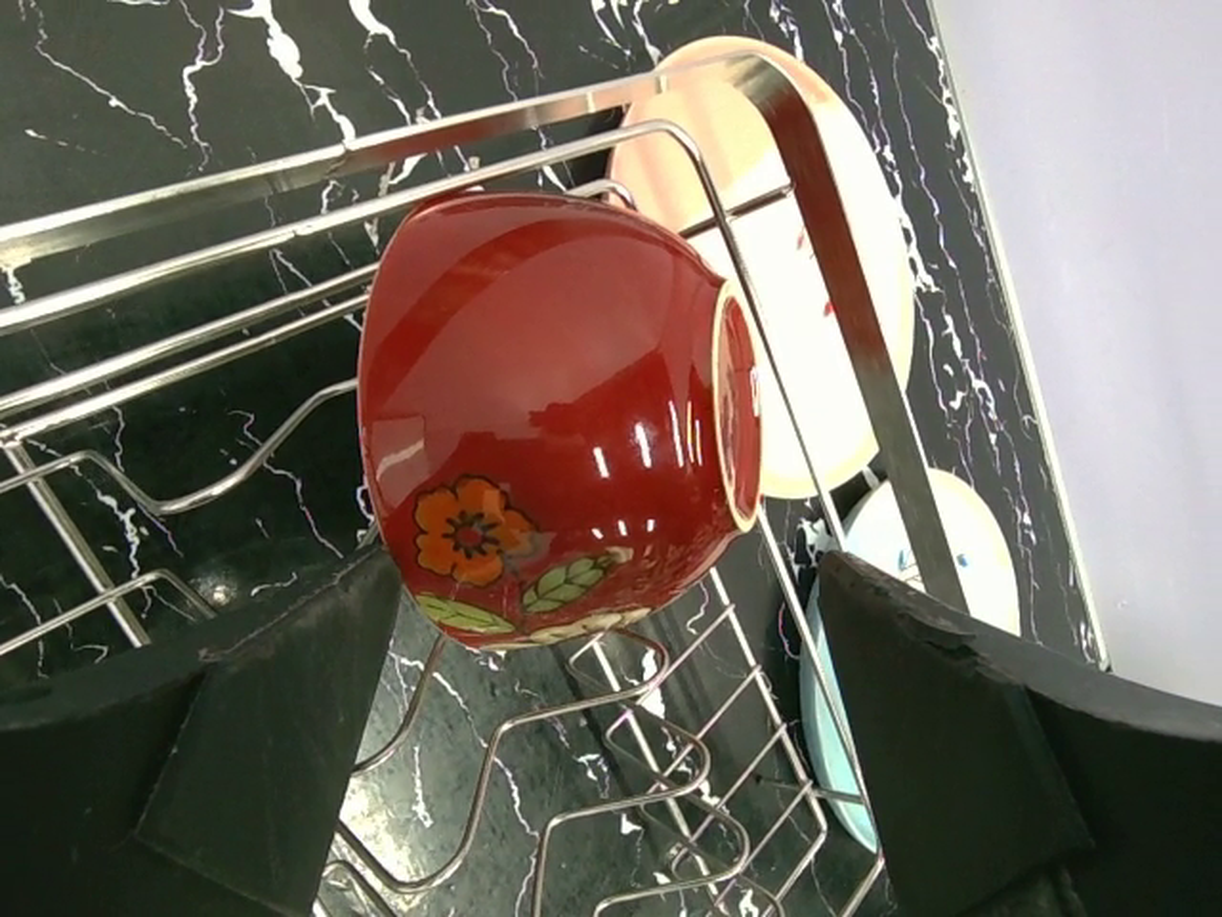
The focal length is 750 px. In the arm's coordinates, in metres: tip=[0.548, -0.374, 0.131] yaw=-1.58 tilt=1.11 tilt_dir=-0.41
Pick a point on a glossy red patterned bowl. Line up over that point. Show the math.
Glossy red patterned bowl: at (558, 396)
Going straight down, the gripper lands at: (604, 562)
Error right in the picture: about -0.020 m
Error up in the picture: about 0.029 m
Picture right, in the arm's axes = (cos(yaw), sin(yaw)) = (cos(-1.58), sin(-1.58)) = (-0.009, -1.000)
Picture up, in the arm's axes = (-sin(yaw), cos(yaw)) = (1.000, -0.009)
Move = error right * picture right + error up * picture up = -0.020 * (-0.009, -1.000) + 0.029 * (1.000, -0.009) = (0.029, 0.020) m
Target = tip + move = (0.548, -0.374) + (0.029, 0.020) = (0.577, -0.354) m
Distance to move = sqrt(0.029^2 + 0.020^2) = 0.035 m
Lined up to begin with (within 0.02 m)? 0.035 >= 0.02, so no
